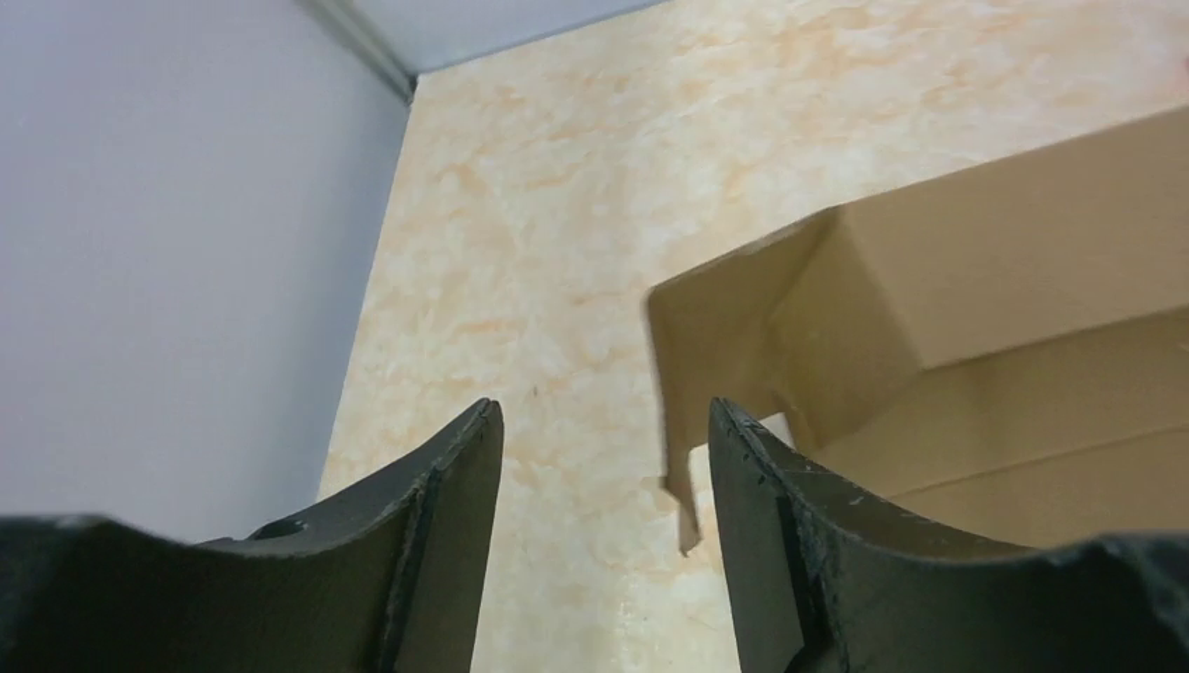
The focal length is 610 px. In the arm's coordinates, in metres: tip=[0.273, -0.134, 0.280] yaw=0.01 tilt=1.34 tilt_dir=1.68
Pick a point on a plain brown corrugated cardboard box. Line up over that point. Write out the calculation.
Plain brown corrugated cardboard box: at (951, 321)
Spot straight below the gripper: (768, 542)
Error right in the picture ≈ 0.086 m
Error up in the picture ≈ 0.028 m
Picture right, in the arm's axes = (cos(yaw), sin(yaw)) = (cos(0.01), sin(0.01)) = (1.000, 0.010)
Picture up, in the arm's axes = (-sin(yaw), cos(yaw)) = (-0.010, 1.000)
Move = error right · picture right + error up · picture up = 0.086 · (1.000, 0.010) + 0.028 · (-0.010, 1.000) = (0.086, 0.029) m
Target = tip + move = (0.273, -0.134) + (0.086, 0.029) = (0.359, -0.105) m
Distance to move = √(0.086² + 0.029²) = 0.091 m
Already lined up (within 0.02 m)? 0.091 ≥ 0.02, so no
